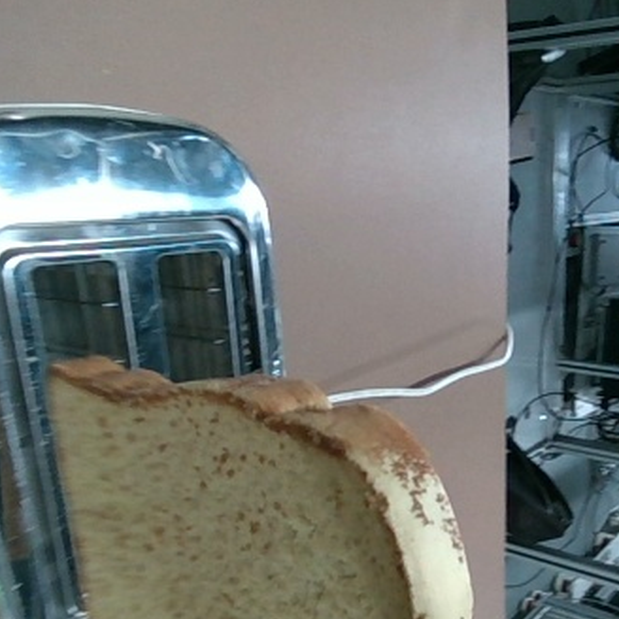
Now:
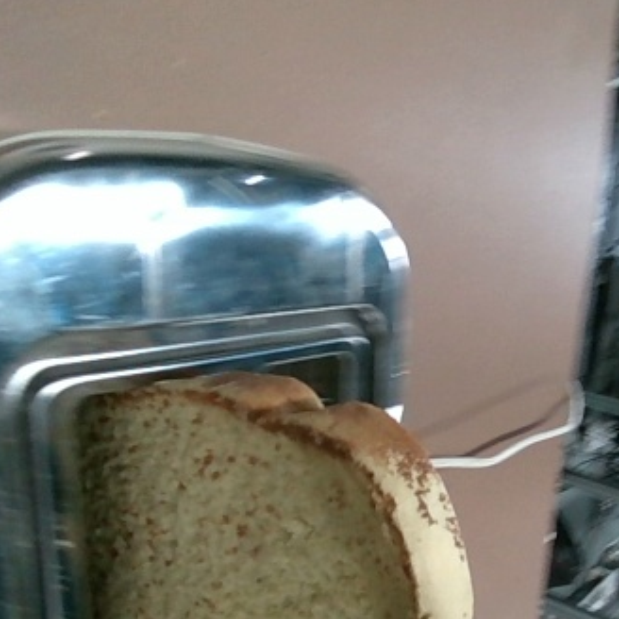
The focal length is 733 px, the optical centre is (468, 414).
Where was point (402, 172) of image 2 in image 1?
[313, 145]
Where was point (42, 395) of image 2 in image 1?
[10, 265]
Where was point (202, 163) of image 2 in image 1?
[99, 121]
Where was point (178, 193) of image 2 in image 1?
[84, 140]
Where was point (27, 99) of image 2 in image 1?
out of view
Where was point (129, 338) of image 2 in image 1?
[62, 232]
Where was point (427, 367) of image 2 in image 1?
[359, 311]
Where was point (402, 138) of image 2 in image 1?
[310, 117]
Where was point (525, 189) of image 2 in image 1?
[434, 154]
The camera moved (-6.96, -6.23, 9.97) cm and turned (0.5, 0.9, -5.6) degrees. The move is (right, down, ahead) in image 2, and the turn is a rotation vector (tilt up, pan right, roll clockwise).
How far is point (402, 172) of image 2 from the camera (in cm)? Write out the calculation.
Same point in image 1: (313, 145)
Lens distortion: small
Without the rotation = (313, 145) rotated by (-0.5, -0.9, 5.6) degrees = (328, 137)
Disparity in x = 328 − 402 = -74 px
Pixels from centre = 328 − 468 = -140 px
Depth = (focal length × move right − pixels from centre × move ahead) / disparity = (733 × (-6.96) − (-140) × 9.97) / (-74) = (-5101.68 − (-1395.8)) / (-74) = -3705.88 / (-74) = 50.1 cm
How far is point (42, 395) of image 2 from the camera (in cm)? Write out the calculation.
Same point in image 1: (10, 265)
Lens distortion: small
Without the rotation = (10, 265) rotated by (-0.5, -0.9, 5.6) degrees = (11, 225)
Disparity in y = 225 − 395 = -170 px
Pixels from centre = 225 − 414 = -189 px
Depth = (focal length × move down − pixels from centre × move ahead) / disparity = (733 × (-6.23) − (-189) × 9.97) / (-170) = (-4566.59 − (-1884.33)) / (-170) = -2682.26 / (-170) = 15.8 cm
